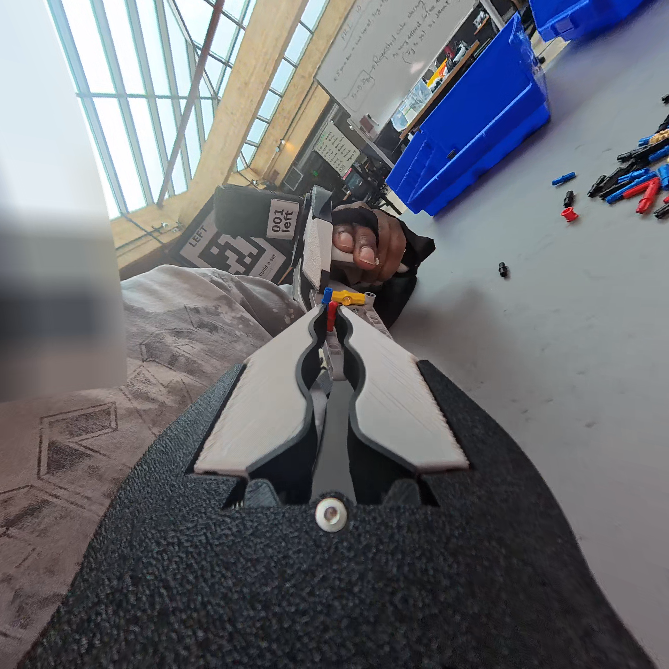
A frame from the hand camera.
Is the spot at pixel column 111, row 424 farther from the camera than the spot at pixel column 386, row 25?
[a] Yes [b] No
b
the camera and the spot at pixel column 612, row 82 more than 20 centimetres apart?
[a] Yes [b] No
a
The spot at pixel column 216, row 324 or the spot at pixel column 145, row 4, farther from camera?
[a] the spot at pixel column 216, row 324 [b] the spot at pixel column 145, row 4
b
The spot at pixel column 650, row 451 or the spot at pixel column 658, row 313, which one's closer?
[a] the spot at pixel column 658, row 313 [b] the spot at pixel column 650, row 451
b
